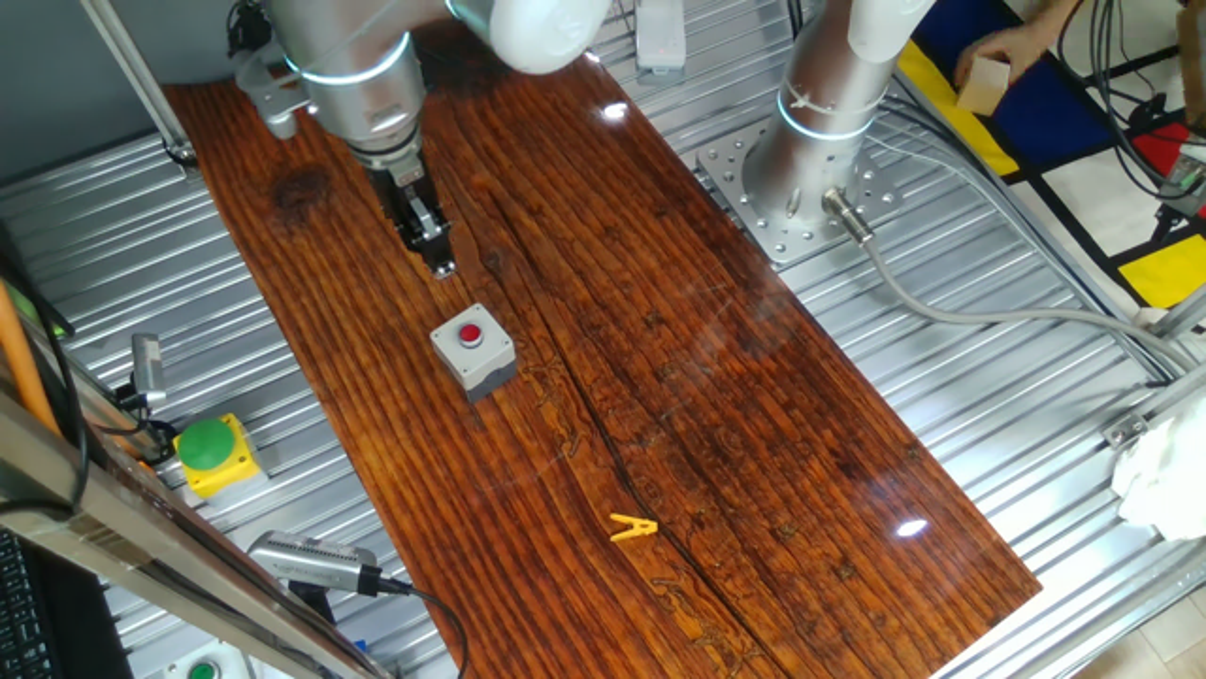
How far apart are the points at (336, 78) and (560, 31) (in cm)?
18.4
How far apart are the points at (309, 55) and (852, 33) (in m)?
0.573
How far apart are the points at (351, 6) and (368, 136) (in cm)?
13.3
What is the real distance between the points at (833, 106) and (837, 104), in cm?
0.5
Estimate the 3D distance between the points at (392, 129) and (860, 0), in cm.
49.2
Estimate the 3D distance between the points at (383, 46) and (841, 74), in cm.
54.9
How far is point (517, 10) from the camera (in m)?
0.590
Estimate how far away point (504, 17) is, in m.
0.596
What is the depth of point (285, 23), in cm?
62.7
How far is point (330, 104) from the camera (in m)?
0.701
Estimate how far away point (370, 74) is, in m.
0.681
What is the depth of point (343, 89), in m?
0.689
